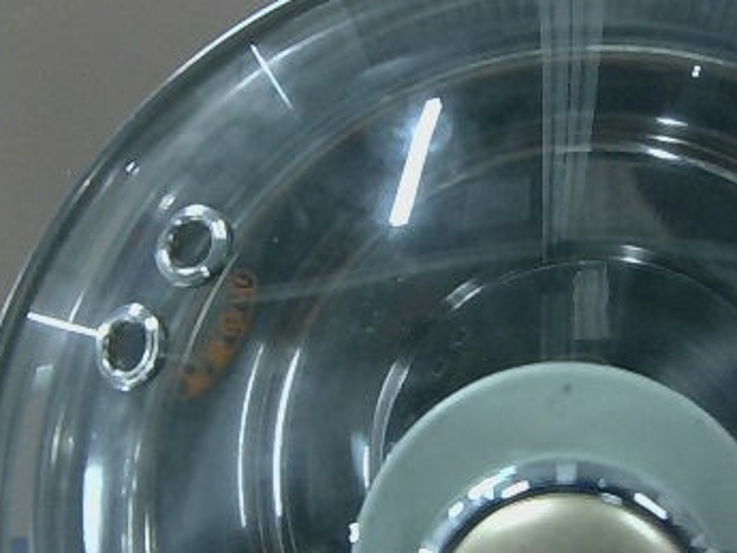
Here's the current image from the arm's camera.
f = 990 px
Q1. whats closer to the camera the spot at (714, 496) or the spot at (142, 543)
A1. The spot at (714, 496)

Q2. how far away is the spot at (676, 353) from the camera in this shot
A2. Approximately 0.267 m

Q3. From the camera, how far is the spot at (240, 248)?
A3. Approximately 0.239 m

Q4. Find the depth of the spot at (259, 398).
A4. Approximately 0.260 m

Q5. How far does the spot at (298, 152) lie from the point of view of this shot?
A5. Approximately 0.233 m

Q6. How far away does the spot at (522, 131) sit from the point where this was shot?
A6. Approximately 0.247 m

Q7. How far is the spot at (240, 248) to the spot at (522, 131)?
A7. Approximately 0.075 m

Q8. Not the pixel distance, the real one: how far is the spot at (676, 353) from the spot at (714, 496)?
A8. Approximately 0.120 m

